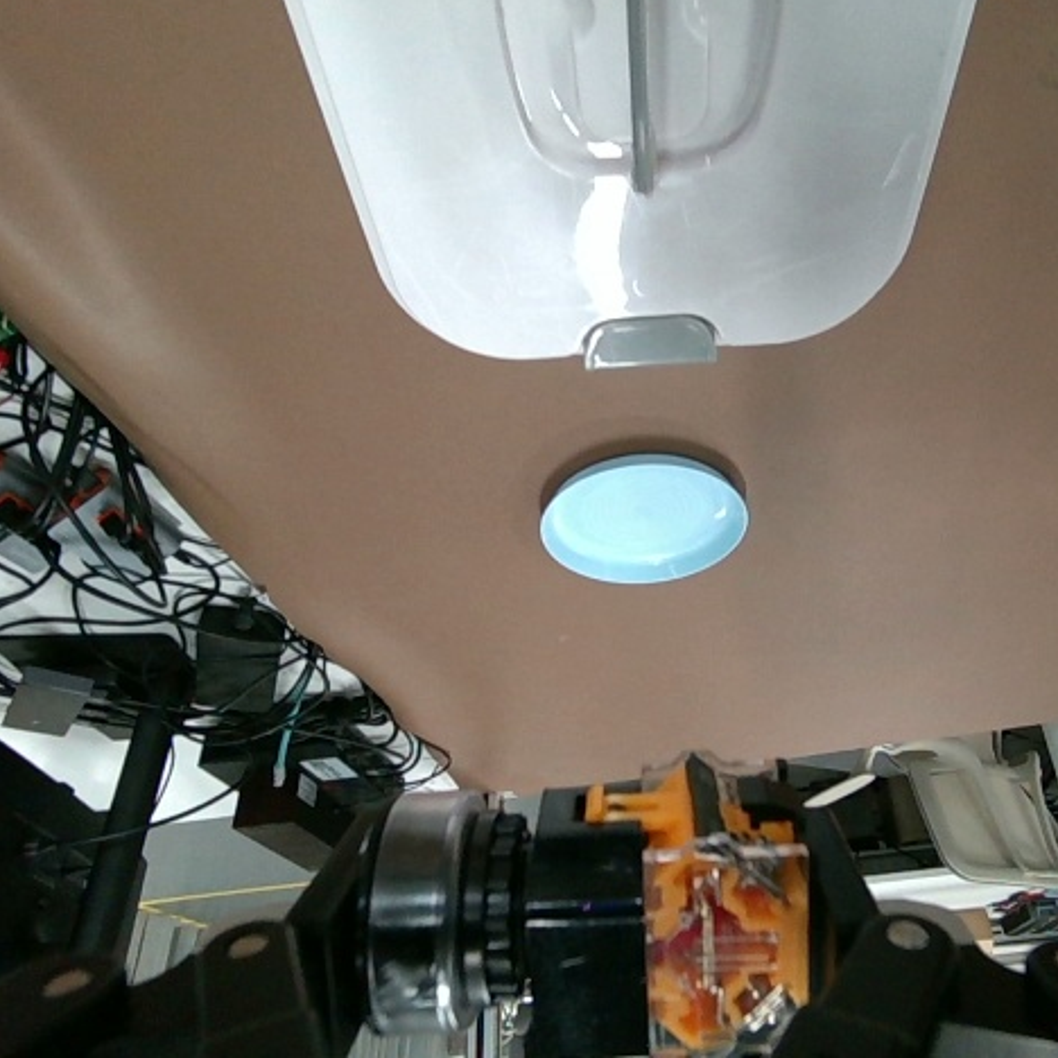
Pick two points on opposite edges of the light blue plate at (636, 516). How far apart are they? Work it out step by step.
Real size ≈ 18.4 cm
Edge pixels: (543, 518), (747, 518)
Size in pixels = 747 - 543 = 204 px
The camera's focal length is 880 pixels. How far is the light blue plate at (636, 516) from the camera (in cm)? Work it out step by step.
Distance from the camera = focal length * real size / size in pixels = 880 * 18.4 / 204 = 79.4 cm
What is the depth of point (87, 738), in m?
1.056
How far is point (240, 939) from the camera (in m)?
0.110
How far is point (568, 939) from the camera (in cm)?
12.6
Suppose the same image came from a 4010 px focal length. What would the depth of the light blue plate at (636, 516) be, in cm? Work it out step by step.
Distance from the camera = focal length * real size / size in pixels = 4010 * 18.4 / 204 = 361.7 cm
